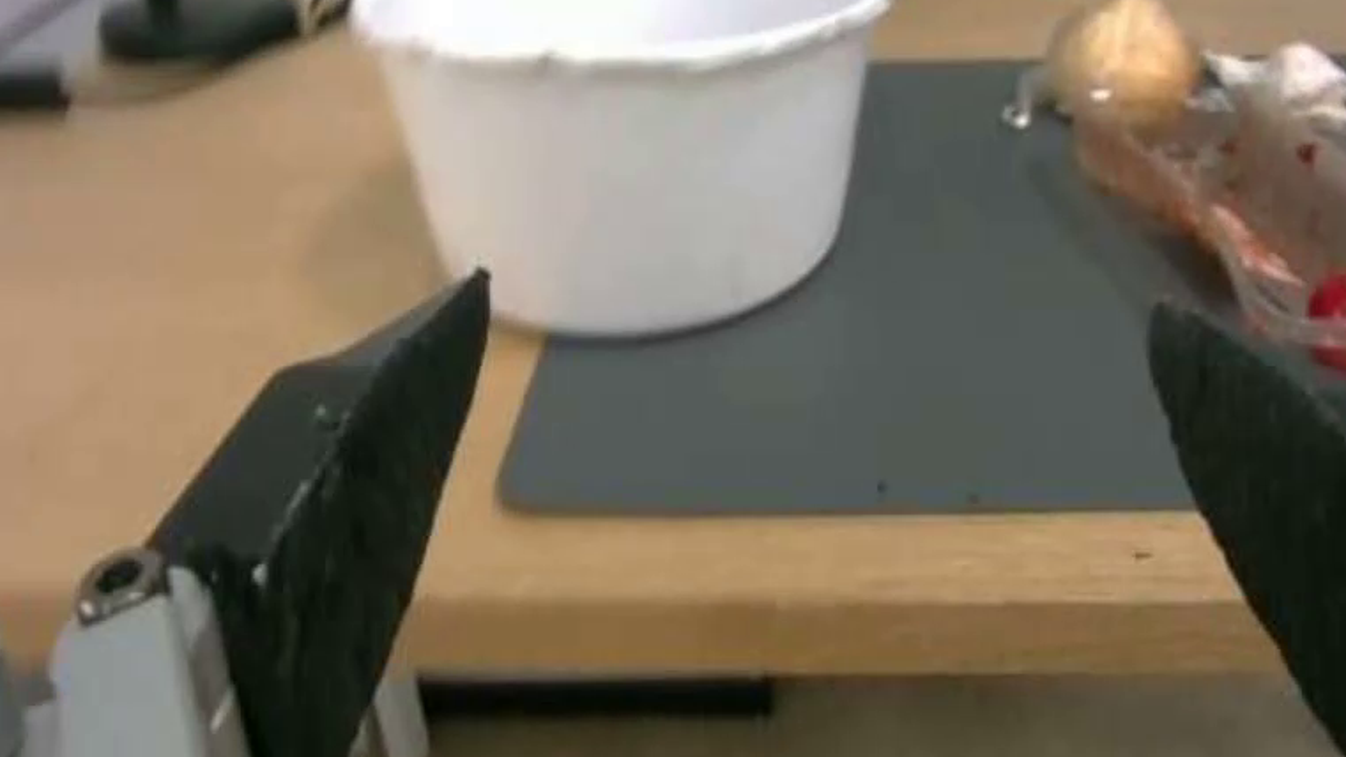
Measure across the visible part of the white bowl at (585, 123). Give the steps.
True size ≈ 18.5 cm
Edges: (398, 123), (856, 123)
Size in pixels = 856 - 398 = 458 px
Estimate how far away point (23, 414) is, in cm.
32.6
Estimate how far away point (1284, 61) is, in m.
0.50
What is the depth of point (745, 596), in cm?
25.9
